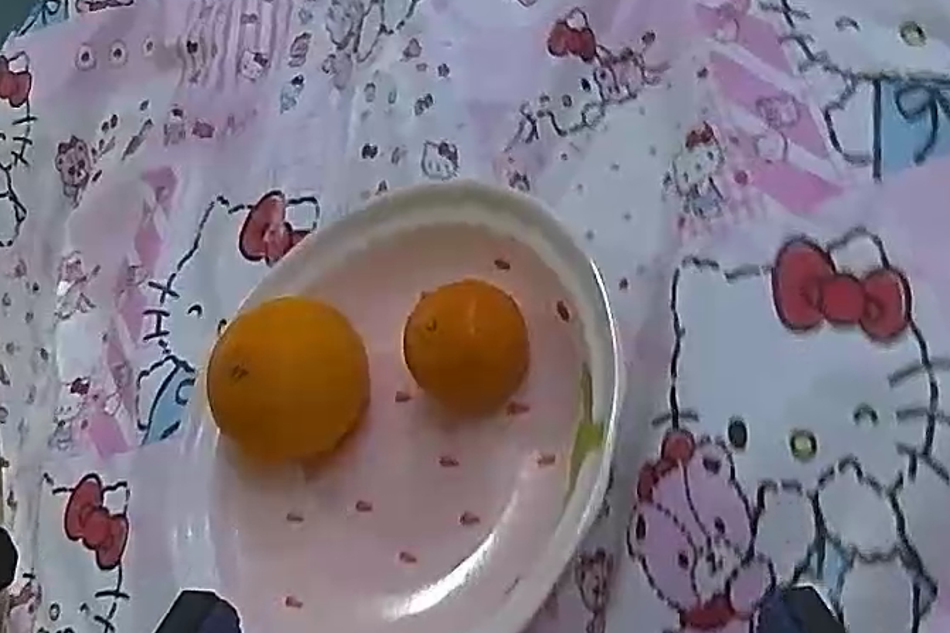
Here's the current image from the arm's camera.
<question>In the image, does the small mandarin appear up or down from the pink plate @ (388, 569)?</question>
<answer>Up.</answer>
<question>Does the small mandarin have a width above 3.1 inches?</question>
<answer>No.</answer>
